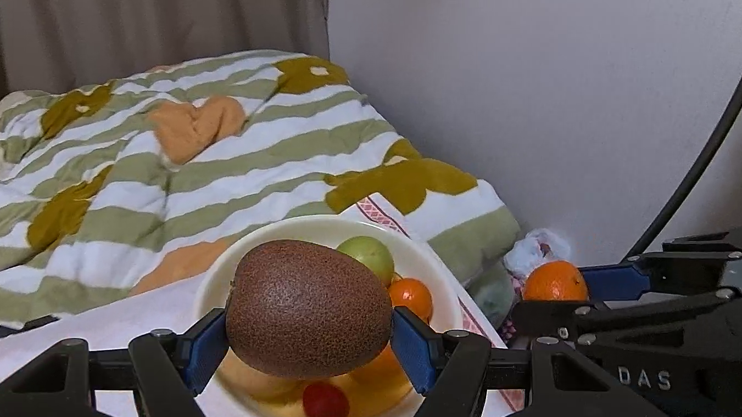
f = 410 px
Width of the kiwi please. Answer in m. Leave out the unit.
0.057
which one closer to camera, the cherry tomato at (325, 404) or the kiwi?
kiwi
